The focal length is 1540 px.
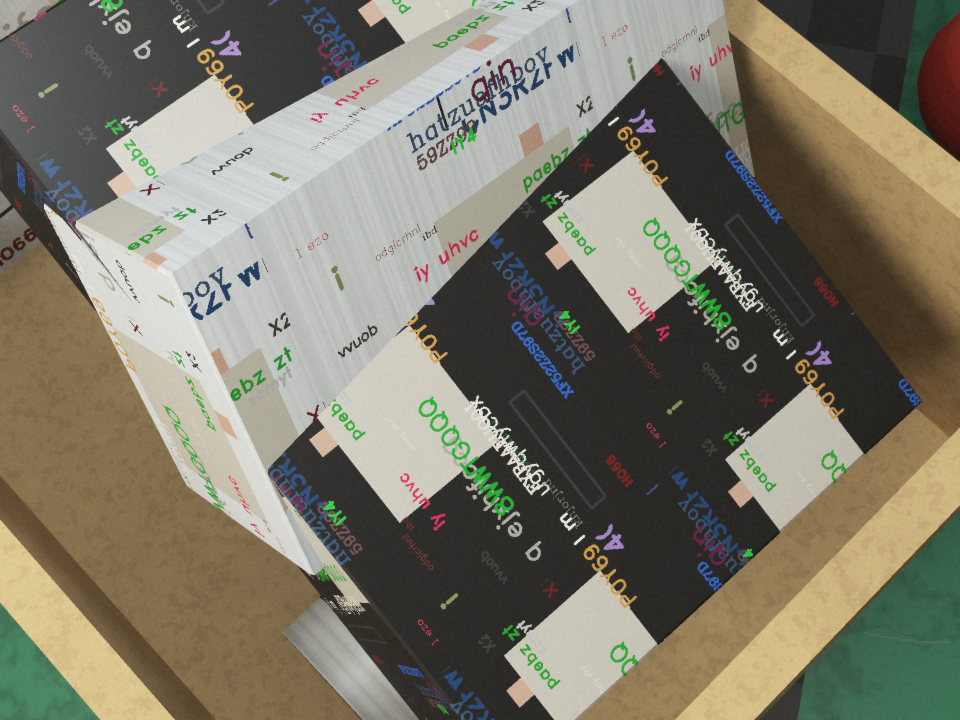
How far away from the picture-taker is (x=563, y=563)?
14.80 inches

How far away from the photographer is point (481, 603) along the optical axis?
14.52 inches

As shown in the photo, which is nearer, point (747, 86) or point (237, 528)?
point (747, 86)

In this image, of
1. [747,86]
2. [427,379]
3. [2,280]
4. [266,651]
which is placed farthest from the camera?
[2,280]

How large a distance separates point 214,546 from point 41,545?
0.079 metres

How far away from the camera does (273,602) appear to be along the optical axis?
19.64 inches

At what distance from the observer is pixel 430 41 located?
381mm

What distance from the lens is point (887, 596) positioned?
494 millimetres

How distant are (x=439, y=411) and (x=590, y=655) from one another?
0.229 ft

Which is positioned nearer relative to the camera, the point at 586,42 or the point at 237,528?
the point at 586,42

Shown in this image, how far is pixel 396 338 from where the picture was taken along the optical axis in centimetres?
37.2

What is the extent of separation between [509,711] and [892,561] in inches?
3.95

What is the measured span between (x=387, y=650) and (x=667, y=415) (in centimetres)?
9.2

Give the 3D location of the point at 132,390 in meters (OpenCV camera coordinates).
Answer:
(-0.119, 0.010, 0.527)

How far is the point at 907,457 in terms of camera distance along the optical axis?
50.6 cm

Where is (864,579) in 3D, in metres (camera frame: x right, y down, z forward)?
(0.094, 0.053, 0.375)

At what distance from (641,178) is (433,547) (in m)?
0.109

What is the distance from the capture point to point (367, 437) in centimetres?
36.7

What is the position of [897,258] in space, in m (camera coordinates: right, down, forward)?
(0.122, -0.030, 0.449)

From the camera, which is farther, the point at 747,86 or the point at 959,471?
the point at 747,86

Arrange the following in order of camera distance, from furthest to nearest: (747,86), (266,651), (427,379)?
(266,651), (747,86), (427,379)

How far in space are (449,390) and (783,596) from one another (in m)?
0.171

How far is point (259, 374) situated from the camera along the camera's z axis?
1.145 feet
